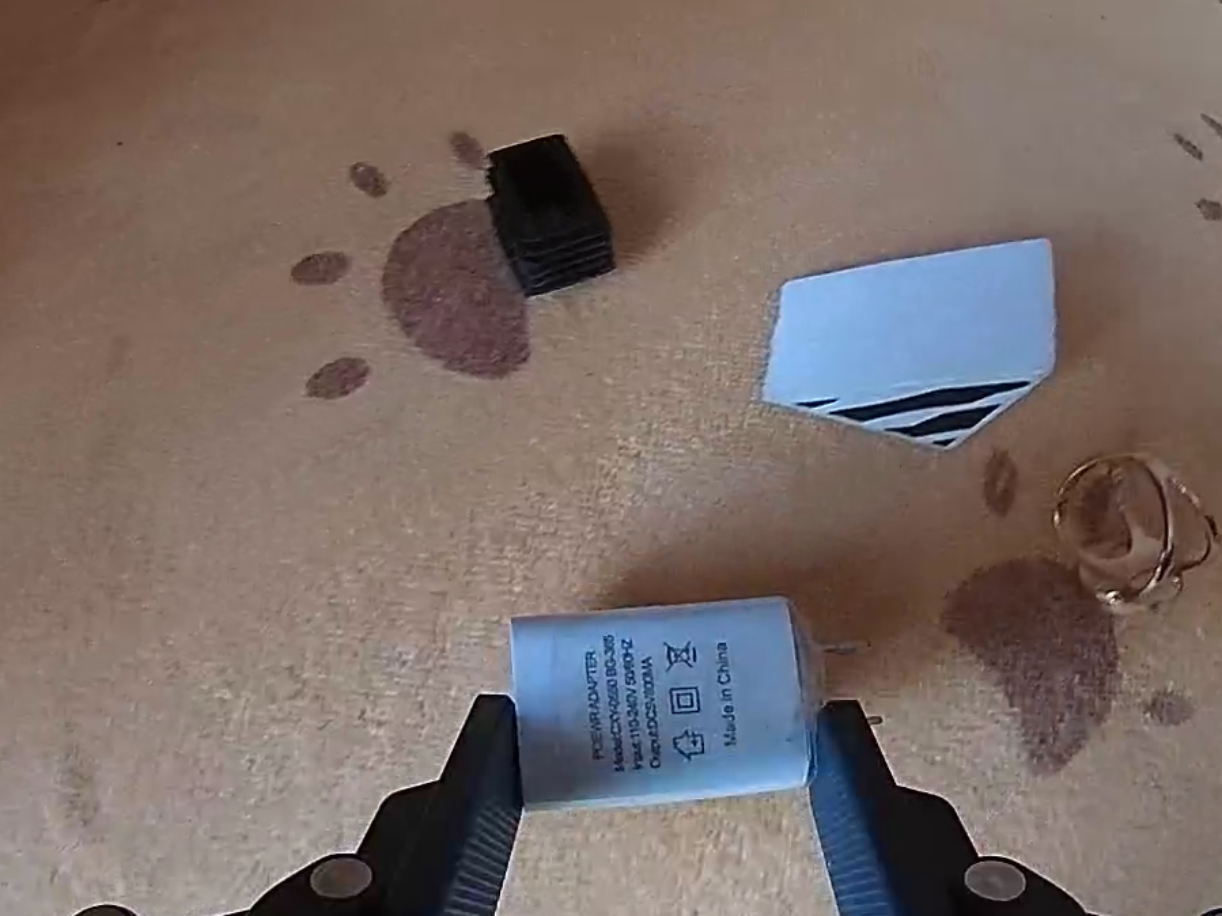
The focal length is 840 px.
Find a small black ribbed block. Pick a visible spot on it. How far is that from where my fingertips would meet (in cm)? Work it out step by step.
Where the fingertips would meet: pixel (661, 721), depth ≈ 13.1 cm
Small black ribbed block: pixel (551, 227), depth ≈ 15.0 cm
Forward = object depth - fingertip depth = 15.0 - 13.1 = 1.9 cm
Right of the fingertips ≈ -2.1 cm
Down from the fingertips ≈ -8.6 cm
Total distance = √(forward² + right² + down²) = √(1.9² + (-2.1)² + (-8.6)²) = 9.1 cm
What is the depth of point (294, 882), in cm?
7.7
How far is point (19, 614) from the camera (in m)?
0.14
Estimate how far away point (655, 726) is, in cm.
11.6
